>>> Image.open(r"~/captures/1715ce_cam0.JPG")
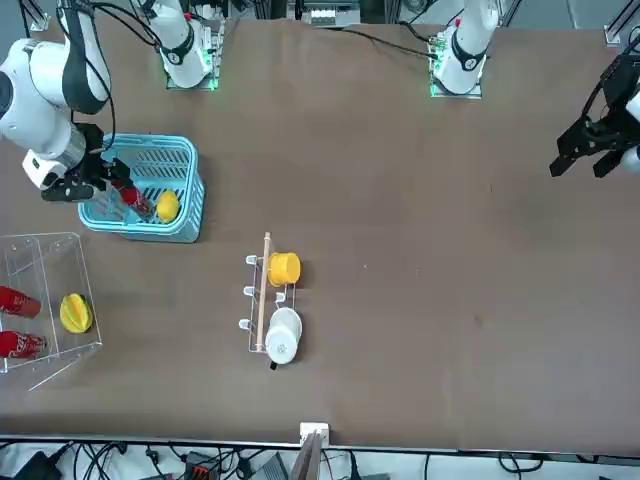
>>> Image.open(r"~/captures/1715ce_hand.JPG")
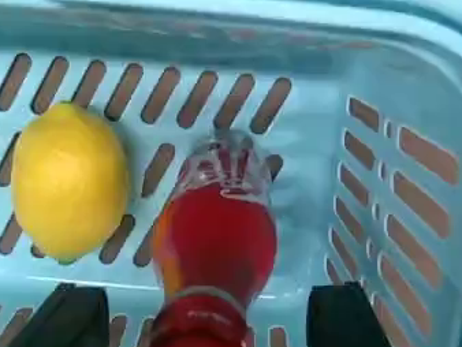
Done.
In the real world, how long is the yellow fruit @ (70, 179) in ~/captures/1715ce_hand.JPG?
Tip to tip, the yellow fruit @ (70, 179) in ~/captures/1715ce_hand.JPG measures about 8.5 centimetres.

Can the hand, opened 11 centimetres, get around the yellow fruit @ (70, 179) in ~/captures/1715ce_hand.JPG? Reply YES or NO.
YES.

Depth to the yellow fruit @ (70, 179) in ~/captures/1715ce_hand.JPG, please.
The distance from the camera to the yellow fruit @ (70, 179) in ~/captures/1715ce_hand.JPG is 26.4 centimetres.

